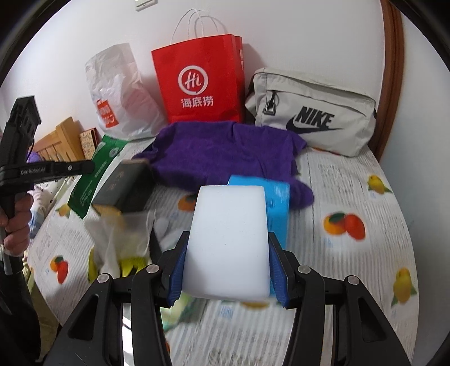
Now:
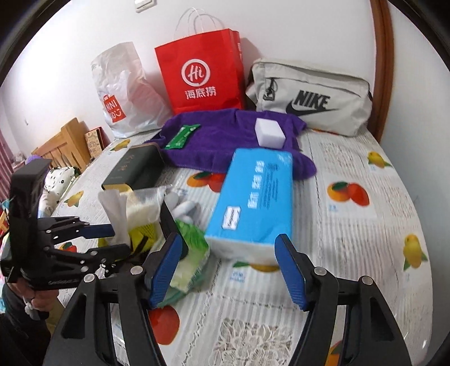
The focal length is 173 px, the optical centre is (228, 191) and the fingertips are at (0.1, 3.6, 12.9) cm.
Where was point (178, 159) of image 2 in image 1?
[170, 176]
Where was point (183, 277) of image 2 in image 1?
[172, 313]
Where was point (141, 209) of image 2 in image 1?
[129, 237]
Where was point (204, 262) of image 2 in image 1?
[193, 299]
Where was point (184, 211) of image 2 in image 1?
[173, 241]
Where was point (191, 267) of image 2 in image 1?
[181, 302]
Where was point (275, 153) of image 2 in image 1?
[271, 184]
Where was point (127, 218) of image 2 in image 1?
[115, 247]
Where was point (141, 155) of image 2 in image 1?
[130, 173]
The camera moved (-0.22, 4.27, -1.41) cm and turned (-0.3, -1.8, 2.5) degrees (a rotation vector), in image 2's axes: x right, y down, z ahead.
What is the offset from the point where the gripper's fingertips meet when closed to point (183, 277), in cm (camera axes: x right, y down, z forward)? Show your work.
Same point in image 1: (172, 313)
Lens distortion: too large to triangulate
Depth by eye ≈ 16.4 cm
Right of the camera ≈ -4.8 cm
Down from the camera ≈ 9.2 cm
Offset = (right, down, depth) − fingertips = (-4.8, 9.2, 16.4) − (0.1, 3.6, 12.9) = (-4.9, 5.6, 3.5) cm
Between the fingers? no
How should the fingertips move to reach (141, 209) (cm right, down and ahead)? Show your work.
Same point in image 1: (129, 237)
Lens distortion: too large to triangulate
Depth by eye ≈ 20.6 cm
Right of the camera ≈ -11.5 cm
Down from the camera ≈ 2.3 cm
Offset = (right, down, depth) − fingertips = (-11.5, 2.3, 20.6) − (0.1, 3.6, 12.9) = (-11.6, -1.3, 7.7) cm
Between the fingers? no
